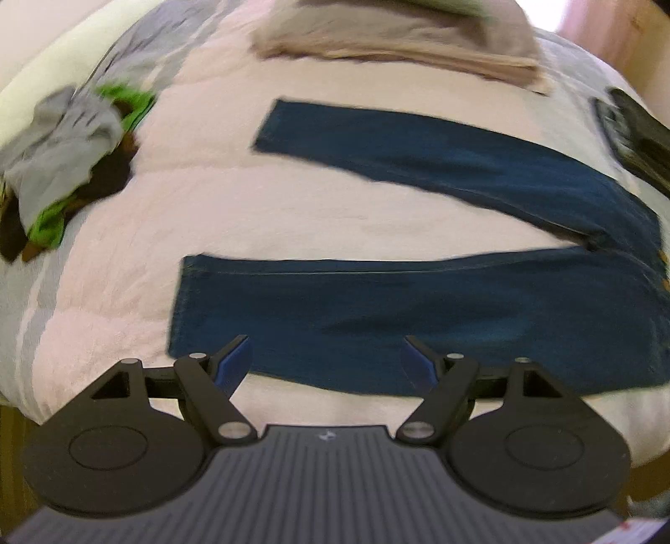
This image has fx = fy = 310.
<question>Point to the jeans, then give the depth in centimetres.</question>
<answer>(440, 318), 33.9 cm</answer>
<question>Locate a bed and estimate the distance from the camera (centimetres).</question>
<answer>(293, 222), 41.7 cm</answer>
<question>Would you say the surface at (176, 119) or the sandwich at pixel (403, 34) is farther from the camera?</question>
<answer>no sandwich visible</answer>
